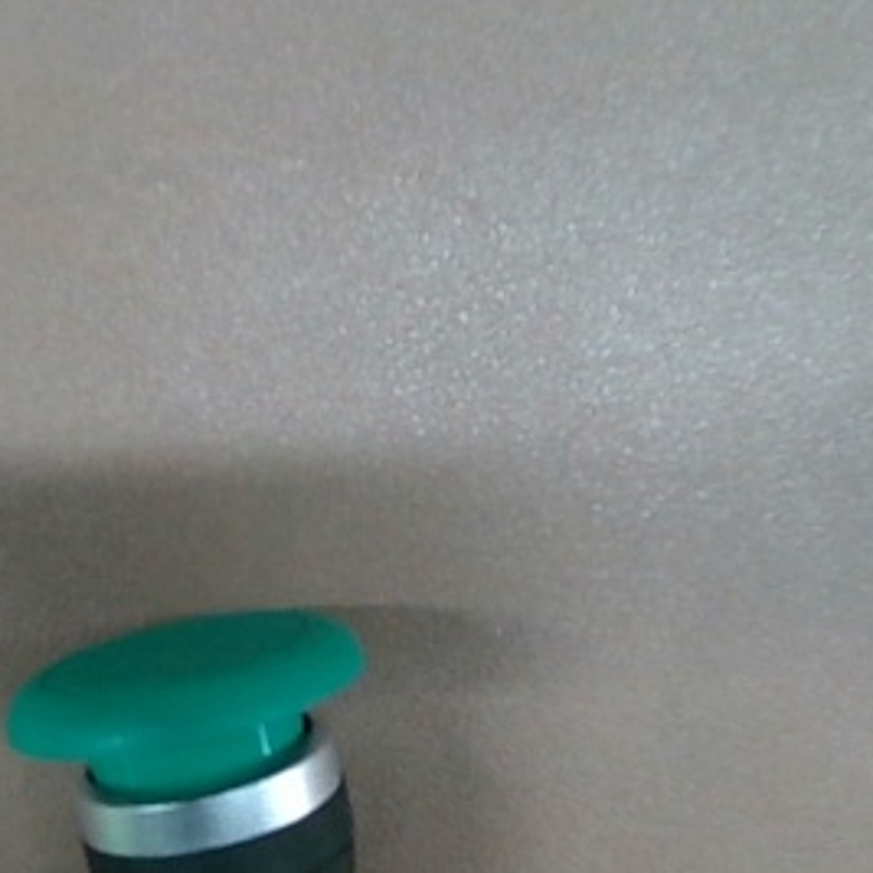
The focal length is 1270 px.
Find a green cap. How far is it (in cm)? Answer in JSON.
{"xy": [184, 707], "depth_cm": 12.9}
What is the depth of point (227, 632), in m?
0.144
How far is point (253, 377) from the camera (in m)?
0.148
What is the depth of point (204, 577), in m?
0.151
